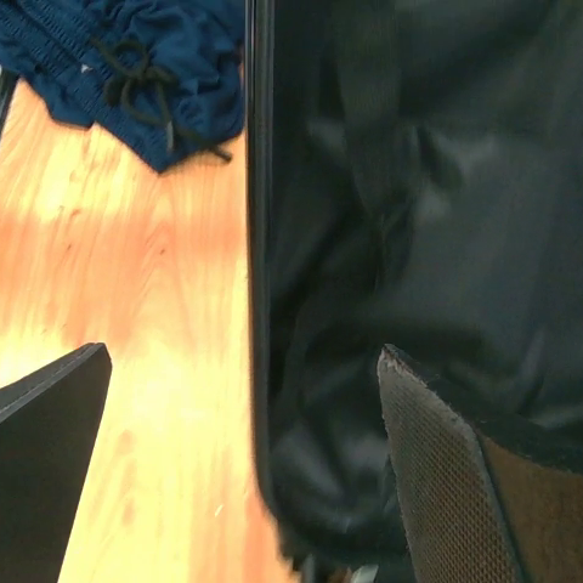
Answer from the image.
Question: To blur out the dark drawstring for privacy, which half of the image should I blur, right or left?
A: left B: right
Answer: A: left

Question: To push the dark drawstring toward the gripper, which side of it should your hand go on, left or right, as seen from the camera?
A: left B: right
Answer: A: left

